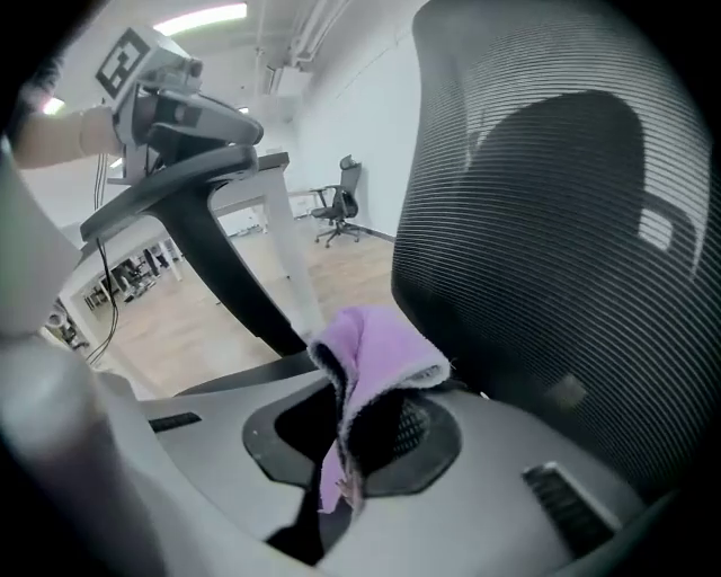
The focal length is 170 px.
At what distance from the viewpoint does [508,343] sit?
109mm

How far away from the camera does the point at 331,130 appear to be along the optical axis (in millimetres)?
2119

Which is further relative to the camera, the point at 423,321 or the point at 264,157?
the point at 264,157

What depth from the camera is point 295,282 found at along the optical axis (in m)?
0.444

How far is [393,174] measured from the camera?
1.552 metres

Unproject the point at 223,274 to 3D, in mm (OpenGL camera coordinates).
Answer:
(-161, 14, -169)

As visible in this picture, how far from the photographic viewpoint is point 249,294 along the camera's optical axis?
0.639ft

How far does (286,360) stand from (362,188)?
2374 mm

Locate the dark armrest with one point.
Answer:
(201,207)

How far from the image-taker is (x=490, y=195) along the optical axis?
0.104 metres

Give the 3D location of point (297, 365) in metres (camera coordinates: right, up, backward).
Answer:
(-0.086, -0.109, -0.213)

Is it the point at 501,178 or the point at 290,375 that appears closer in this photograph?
the point at 501,178

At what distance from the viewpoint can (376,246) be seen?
193.6cm

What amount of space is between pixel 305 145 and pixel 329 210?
8.738ft

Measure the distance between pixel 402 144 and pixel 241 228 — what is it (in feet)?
14.979

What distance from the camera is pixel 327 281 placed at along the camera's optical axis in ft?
4.547

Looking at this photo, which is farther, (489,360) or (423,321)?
(423,321)

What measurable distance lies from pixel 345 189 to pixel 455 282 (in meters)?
2.266
